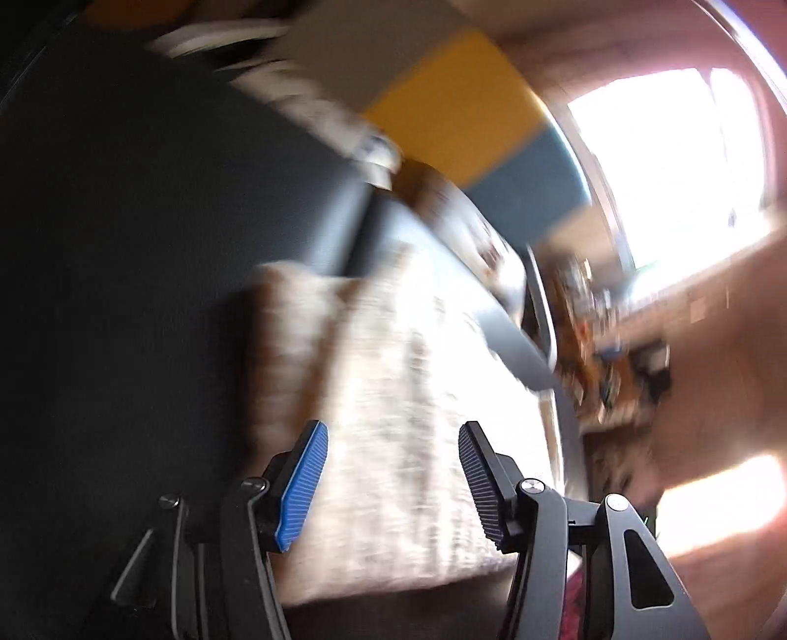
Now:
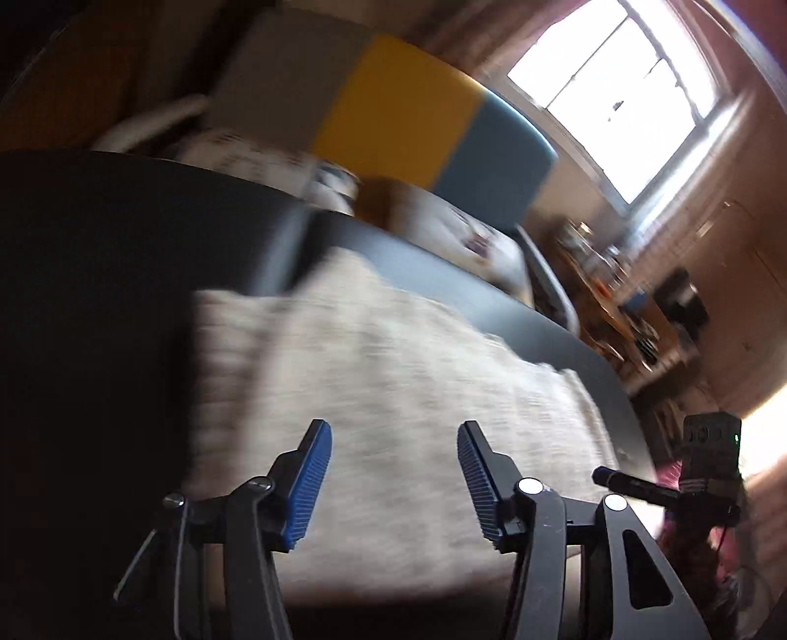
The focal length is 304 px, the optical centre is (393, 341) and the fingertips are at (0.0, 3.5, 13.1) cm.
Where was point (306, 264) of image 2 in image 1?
[366, 248]
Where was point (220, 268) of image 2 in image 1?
[279, 227]
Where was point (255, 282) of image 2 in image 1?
[312, 256]
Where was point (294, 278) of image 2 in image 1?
[350, 259]
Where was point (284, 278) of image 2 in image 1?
[338, 256]
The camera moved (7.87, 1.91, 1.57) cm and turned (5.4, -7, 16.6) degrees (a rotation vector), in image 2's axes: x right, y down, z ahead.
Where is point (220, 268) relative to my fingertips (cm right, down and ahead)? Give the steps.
Same point in image 1: (279, 227)
Lens distortion: too large to triangulate
Estimated depth ~ 27.6 cm
Right of the camera ~ -18.3 cm
Down from the camera ~ -7.8 cm
From the fingertips = (right, down, depth) - fingertips = (-18.3, -7.8, 27.6) - (0.0, 3.5, 13.1) = (-18.3, -11.3, 14.5) cm
Between the fingers? no
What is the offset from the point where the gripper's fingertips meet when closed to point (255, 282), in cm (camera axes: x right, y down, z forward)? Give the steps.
Same point in image 1: (312, 256)
Lens distortion: too large to triangulate
Estimated depth ~ 28.9 cm
Right of the camera ~ -14.4 cm
Down from the camera ~ -6.2 cm
From the fingertips = (right, down, depth) - fingertips = (-14.4, -6.2, 28.9) - (0.0, 3.5, 13.1) = (-14.4, -9.7, 15.8) cm
Between the fingers? no
